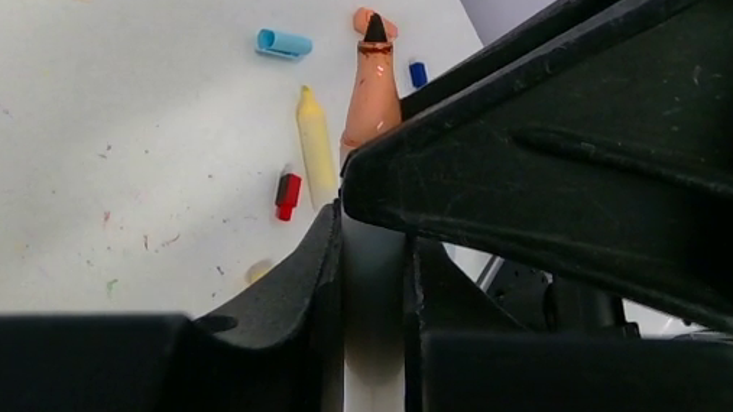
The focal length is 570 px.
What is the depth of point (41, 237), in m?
0.298
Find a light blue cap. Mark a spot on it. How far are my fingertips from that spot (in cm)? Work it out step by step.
Where the fingertips would meet: at (383, 220), depth ~ 14.9 cm
Light blue cap: at (278, 44), depth ~ 43.4 cm
Ahead = object depth - fingertip depth = 43.4 - 14.9 = 28.5 cm
Right of the fingertips ~ -9.2 cm
Down from the fingertips ~ -10.1 cm
Total distance = sqrt(ahead**2 + right**2 + down**2) = sqrt(28.5**2 + (-9.2)**2 + (-10.1)**2) = 31.6 cm
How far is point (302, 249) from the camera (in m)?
0.109
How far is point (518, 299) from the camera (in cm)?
54.9
